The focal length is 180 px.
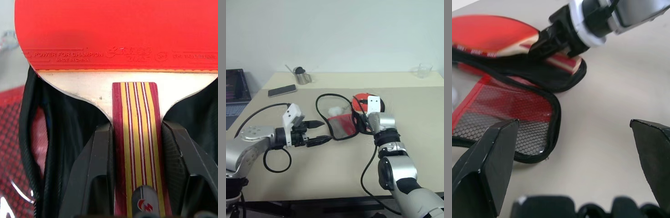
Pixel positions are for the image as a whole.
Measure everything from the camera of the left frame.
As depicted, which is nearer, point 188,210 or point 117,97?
point 188,210

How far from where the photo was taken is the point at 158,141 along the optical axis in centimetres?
8.4

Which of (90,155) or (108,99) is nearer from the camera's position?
(90,155)

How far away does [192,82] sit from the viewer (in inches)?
4.03

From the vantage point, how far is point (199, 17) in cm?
11.1

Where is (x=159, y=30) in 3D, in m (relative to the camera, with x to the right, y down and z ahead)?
(0.032, -0.049, 0.110)

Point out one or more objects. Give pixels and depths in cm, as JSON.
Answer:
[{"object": "table tennis paddle", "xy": [125, 32], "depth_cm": 10.9}]

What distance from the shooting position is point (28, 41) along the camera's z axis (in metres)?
0.106

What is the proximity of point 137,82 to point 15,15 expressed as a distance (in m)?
0.082

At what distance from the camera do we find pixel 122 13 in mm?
110

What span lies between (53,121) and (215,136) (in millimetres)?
117

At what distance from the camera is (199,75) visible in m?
0.104

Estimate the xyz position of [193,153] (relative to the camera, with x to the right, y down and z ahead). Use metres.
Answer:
(0.031, 0.016, 0.064)

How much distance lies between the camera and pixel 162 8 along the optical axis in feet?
0.365

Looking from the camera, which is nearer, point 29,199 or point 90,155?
point 90,155

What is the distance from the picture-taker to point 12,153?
128mm
